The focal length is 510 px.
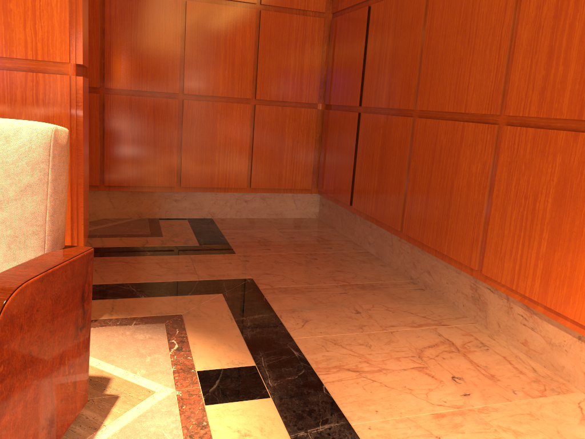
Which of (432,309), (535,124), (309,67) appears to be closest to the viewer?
(535,124)

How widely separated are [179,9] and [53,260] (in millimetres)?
3207

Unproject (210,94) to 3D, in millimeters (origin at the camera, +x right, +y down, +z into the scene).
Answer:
(-705, -899, 4353)

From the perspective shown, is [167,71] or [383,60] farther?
[167,71]

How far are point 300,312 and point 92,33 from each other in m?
2.82

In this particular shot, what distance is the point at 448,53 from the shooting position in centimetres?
288

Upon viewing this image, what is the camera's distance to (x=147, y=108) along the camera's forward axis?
13.8 ft

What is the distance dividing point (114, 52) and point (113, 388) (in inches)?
118

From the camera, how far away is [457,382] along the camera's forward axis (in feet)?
6.83

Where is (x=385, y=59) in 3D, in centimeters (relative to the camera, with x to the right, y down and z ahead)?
(66, -99, 358)

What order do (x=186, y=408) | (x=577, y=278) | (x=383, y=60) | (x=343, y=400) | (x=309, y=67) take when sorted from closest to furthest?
(x=186, y=408) → (x=343, y=400) → (x=577, y=278) → (x=383, y=60) → (x=309, y=67)

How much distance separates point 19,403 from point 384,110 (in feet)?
9.68

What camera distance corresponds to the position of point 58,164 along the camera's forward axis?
5.11ft

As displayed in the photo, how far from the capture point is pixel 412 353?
7.55ft

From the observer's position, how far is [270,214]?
479 centimetres

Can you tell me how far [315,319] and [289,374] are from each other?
22.1 inches

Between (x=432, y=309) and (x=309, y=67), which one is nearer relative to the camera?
(x=432, y=309)

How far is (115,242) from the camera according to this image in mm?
3676

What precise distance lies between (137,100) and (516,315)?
10.6 feet

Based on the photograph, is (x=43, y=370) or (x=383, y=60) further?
(x=383, y=60)

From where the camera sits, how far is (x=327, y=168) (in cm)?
459

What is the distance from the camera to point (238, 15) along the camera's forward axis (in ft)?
14.1

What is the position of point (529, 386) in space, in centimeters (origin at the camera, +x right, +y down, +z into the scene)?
(98, 77, 209)
